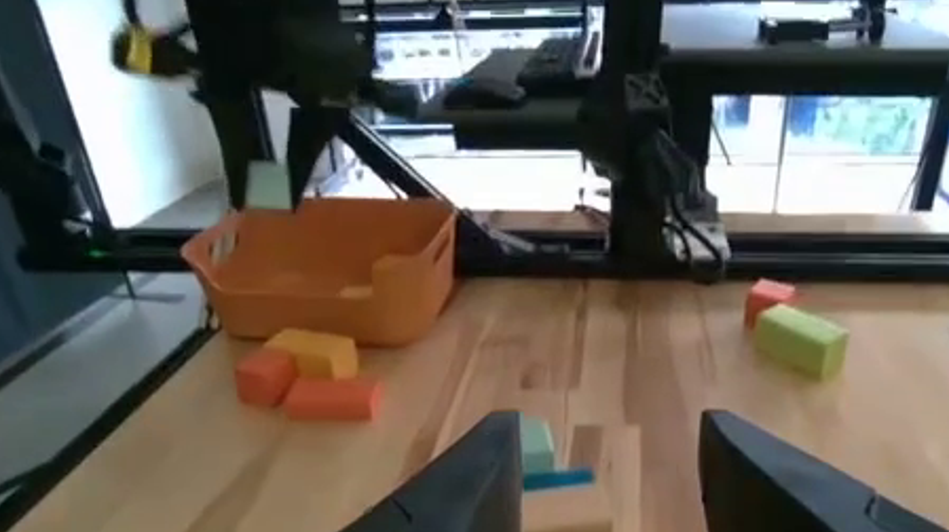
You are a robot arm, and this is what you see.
### Need the vertical delta between the gripper's pointing axis and the green block @ 537,446 in end-effector coordinates.
0.150 meters down

### Lateral shift needed to align the end effector with the orange block @ 267,370?
0.212 meters left

### Up or down in my own frame, to aim at the blue block @ 567,478?
down

### If the hand keeps moving straight where it points, how far until the fingertips are level with the orange block @ 267,370?
0.338 meters

### The yellow-green block @ 797,336: how far in front of the fingers, along the direction the hand points?
0.371 meters

